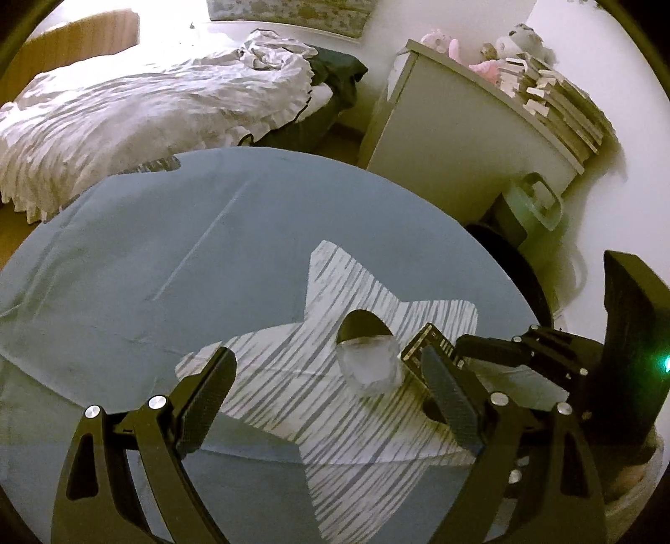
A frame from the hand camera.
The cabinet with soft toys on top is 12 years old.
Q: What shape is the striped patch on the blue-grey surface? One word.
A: Star
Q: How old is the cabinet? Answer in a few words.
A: 12 years old
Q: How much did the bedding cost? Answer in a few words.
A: Can't tell from the photo.
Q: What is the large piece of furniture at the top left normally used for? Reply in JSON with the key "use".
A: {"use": "sleeping"}
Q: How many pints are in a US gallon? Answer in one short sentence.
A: There are 8 pints in a US gallon.
Q: The unmade bed at <147, 109> closer than the white cabinet at <452, 142>?
A: yes
Q: What's the camera depth reading for the surface at <127, 375>?
A: approximately 9.9 cm
